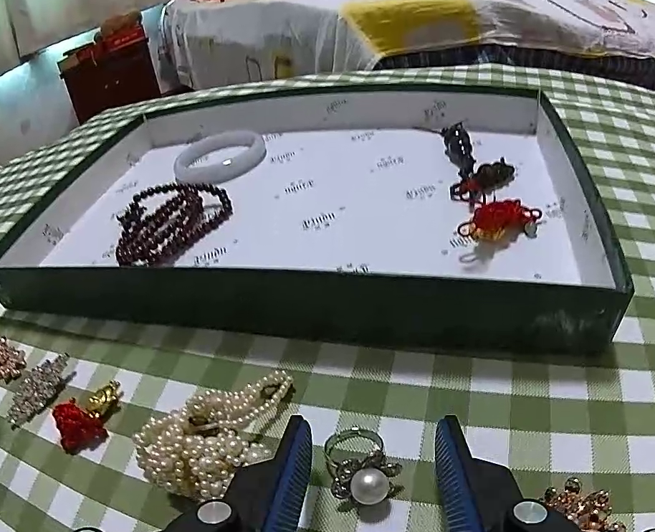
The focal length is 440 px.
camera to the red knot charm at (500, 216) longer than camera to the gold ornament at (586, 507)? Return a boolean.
true
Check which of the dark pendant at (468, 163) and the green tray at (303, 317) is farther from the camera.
The dark pendant is deeper.
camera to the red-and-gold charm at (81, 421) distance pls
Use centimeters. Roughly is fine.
The depth is 15 cm.
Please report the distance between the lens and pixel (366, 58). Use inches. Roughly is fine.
I'd estimate 21 in.
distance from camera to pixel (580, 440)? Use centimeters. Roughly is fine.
Around 12 cm.
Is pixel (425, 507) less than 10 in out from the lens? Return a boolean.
true
